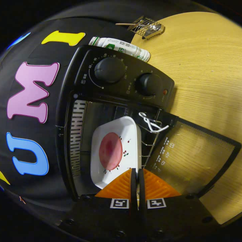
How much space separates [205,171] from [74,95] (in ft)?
0.758

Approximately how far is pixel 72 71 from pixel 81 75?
1.4 centimetres

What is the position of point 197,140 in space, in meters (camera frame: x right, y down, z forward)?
(0.127, 0.037, 0.149)

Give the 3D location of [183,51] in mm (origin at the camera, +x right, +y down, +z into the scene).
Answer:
(137, -197, 180)

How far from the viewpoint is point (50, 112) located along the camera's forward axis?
0.513 metres

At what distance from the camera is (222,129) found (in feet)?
0.373

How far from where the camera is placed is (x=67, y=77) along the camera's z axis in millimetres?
108

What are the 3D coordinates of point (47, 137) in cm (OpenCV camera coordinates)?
(-43.3, 10.3, 52.5)

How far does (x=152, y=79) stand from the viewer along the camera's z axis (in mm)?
138

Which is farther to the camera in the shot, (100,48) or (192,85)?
(192,85)

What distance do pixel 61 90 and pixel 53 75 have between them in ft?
1.767

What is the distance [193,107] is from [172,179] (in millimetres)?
171

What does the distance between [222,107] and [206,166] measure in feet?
0.373

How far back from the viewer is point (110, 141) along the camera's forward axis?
21.6 centimetres

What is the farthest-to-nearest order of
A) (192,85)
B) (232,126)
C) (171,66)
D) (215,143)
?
(171,66)
(192,85)
(215,143)
(232,126)

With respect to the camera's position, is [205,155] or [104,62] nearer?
[104,62]

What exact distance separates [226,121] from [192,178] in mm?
129

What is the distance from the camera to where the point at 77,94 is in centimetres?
12.1

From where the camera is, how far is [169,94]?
0.601ft

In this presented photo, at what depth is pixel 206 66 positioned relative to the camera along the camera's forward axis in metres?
0.136

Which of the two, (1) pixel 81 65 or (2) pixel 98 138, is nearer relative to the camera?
(1) pixel 81 65

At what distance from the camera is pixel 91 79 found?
119mm

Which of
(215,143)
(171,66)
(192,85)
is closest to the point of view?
(215,143)
